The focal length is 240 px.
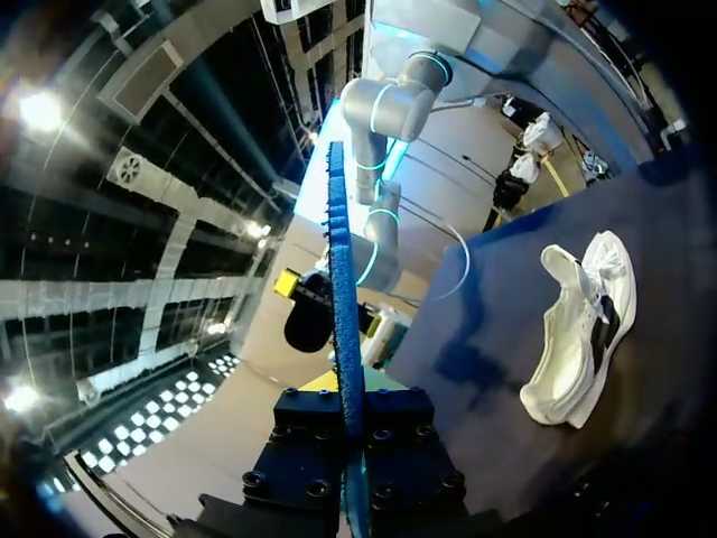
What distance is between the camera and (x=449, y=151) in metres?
2.156

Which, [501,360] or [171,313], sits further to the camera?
[171,313]

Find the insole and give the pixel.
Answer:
(342,304)

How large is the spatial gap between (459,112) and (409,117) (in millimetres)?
2533

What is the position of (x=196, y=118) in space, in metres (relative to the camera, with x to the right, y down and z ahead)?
(-2.761, -2.699, 2.710)

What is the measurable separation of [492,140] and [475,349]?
8.728ft

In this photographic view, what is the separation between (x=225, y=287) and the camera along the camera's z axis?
225.45 inches

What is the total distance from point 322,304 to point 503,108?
2660 millimetres

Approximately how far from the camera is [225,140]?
3594mm

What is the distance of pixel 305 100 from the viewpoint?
4.753 m

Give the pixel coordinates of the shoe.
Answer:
(577,325)

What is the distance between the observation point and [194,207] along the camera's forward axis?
3.762 m

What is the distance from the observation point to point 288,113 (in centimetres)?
462.6

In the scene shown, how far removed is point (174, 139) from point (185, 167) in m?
0.638

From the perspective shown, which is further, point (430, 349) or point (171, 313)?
point (171, 313)

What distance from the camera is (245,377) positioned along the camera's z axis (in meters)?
2.511

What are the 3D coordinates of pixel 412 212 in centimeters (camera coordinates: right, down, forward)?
(55.1, -60.9, 222.4)

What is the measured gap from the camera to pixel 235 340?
6.366 meters

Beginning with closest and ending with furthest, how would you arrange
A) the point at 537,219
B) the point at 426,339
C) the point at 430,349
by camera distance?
the point at 537,219
the point at 430,349
the point at 426,339
